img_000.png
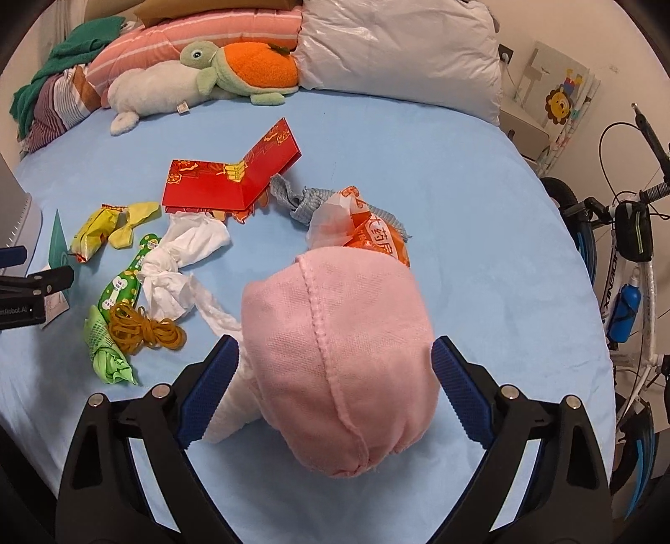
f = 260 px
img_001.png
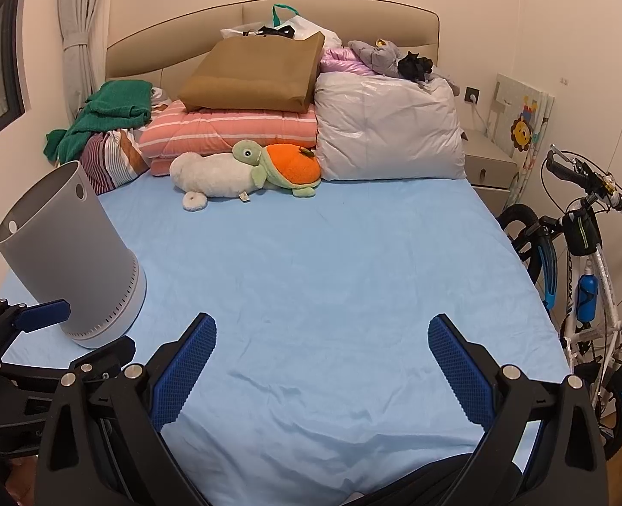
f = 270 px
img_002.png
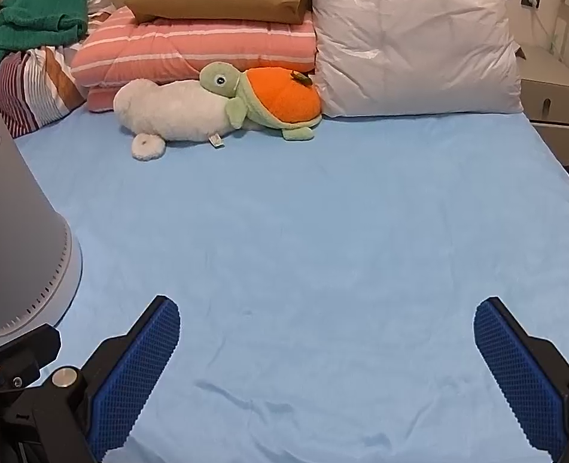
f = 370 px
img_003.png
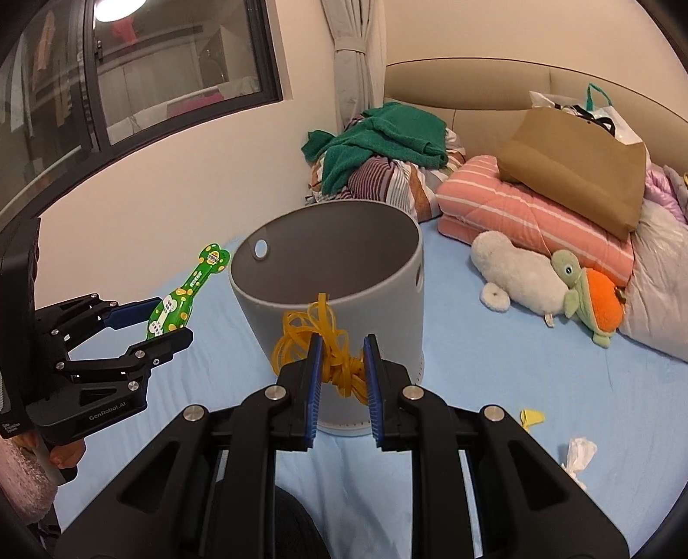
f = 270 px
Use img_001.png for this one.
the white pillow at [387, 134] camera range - 25.5 inches.
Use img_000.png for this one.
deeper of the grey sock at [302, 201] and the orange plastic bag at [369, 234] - The grey sock.
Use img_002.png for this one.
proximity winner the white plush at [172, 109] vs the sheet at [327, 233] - The sheet.
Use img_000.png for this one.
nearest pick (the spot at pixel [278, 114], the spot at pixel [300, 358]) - The spot at pixel [300, 358].
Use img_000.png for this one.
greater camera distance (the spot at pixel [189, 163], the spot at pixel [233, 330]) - The spot at pixel [189, 163].
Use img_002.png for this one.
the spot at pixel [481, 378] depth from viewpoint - 14.2 inches.
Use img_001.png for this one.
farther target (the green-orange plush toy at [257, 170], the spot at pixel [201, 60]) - The spot at pixel [201, 60].
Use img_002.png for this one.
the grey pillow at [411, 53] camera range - 24.6 inches.
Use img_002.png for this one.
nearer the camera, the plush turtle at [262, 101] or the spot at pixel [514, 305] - The spot at pixel [514, 305].
